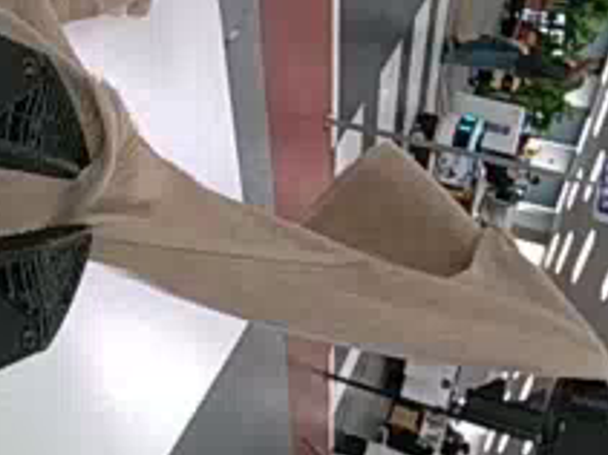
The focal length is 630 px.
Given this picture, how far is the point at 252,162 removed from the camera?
284.2cm

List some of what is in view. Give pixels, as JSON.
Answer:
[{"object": "towel", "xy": [223, 254]}]

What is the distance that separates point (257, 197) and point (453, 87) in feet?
20.521

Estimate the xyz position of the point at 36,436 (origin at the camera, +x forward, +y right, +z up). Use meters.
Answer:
(0.579, -0.247, -0.193)

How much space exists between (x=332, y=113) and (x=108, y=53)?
3.359 meters

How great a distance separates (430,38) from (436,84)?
3.849 feet

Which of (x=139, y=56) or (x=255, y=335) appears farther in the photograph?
(x=255, y=335)

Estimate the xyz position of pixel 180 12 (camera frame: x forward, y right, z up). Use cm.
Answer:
(56.5, -11.4, 19.8)

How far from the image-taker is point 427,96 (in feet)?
22.774

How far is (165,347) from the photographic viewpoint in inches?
29.58

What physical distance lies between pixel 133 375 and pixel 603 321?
27.747ft

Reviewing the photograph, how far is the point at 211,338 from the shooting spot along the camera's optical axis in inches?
34.26

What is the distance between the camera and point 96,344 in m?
0.619

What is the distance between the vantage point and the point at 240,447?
3901 millimetres

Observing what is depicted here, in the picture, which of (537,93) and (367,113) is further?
(537,93)

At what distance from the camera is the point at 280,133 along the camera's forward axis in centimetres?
309.7

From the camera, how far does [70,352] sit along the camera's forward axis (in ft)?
1.935
